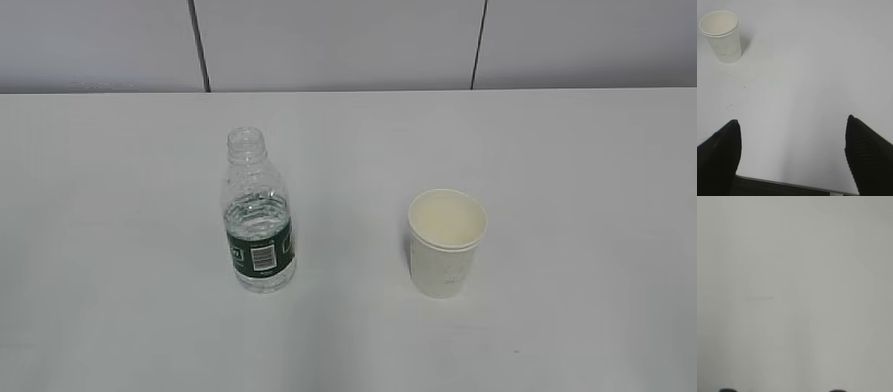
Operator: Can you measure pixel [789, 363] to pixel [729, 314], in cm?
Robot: About 7 cm apart.
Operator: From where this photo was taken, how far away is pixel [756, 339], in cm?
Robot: Close to 35 cm.
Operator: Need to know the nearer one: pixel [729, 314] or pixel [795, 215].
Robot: Should be pixel [729, 314].
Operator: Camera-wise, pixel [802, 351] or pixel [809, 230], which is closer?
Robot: Pixel [802, 351] is the nearer one.
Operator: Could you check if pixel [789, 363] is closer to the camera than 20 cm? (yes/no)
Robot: no
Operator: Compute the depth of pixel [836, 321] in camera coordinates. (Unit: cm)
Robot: 37 cm from the camera.
